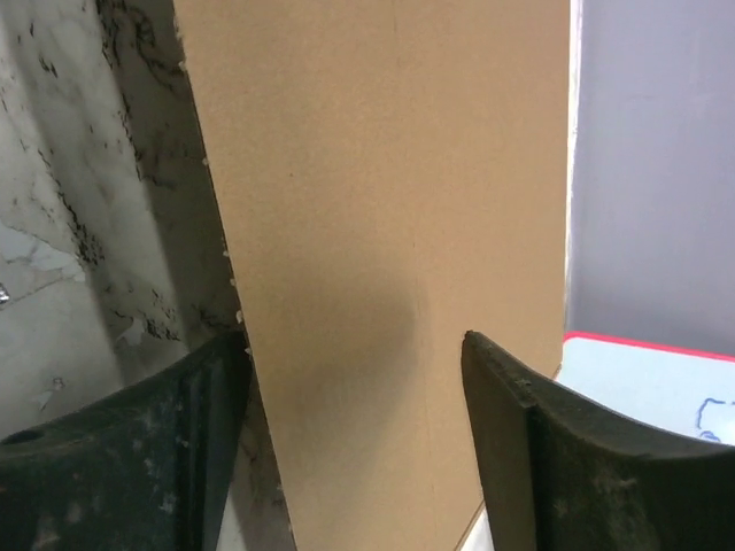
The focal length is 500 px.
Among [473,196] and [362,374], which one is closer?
[362,374]

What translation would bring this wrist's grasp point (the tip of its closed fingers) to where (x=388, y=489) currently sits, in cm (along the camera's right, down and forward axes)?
(1.1, 5.2, 1.7)

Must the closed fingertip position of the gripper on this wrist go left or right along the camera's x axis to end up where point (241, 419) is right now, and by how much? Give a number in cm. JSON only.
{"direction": "left", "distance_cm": 3.0}

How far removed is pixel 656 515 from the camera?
0.166ft

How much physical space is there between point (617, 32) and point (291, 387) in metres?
0.566

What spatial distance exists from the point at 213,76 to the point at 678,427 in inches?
22.54

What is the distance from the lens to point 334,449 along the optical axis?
0.143m

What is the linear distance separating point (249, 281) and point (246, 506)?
0.114 metres

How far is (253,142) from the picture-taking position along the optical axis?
10.7 centimetres

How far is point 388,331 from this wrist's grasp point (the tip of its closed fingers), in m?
0.012

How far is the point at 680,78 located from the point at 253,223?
55.8cm

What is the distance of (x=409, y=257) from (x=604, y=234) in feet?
1.713

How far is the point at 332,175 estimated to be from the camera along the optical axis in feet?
0.418

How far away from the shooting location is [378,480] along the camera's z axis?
0.161 metres

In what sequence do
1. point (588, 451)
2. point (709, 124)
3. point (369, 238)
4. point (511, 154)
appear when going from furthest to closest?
point (709, 124) → point (511, 154) → point (369, 238) → point (588, 451)

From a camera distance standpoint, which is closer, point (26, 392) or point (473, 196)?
point (26, 392)

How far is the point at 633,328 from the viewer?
0.619 m

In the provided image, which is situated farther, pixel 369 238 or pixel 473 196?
pixel 473 196

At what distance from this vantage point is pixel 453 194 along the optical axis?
175 mm

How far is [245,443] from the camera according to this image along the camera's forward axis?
18.2 centimetres

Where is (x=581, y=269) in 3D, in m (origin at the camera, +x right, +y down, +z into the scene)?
(0.273, -0.008, 0.633)

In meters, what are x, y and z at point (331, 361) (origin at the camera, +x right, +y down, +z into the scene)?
(-0.010, 0.023, 0.137)

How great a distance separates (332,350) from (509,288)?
116mm

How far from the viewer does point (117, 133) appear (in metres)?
0.134

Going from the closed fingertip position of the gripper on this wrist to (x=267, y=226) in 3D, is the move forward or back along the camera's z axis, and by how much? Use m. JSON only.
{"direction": "back", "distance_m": 0.035}

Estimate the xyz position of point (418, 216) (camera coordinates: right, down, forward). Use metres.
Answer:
(0.016, -0.019, 0.160)

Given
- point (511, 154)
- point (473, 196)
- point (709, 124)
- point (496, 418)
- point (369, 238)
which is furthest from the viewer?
point (709, 124)
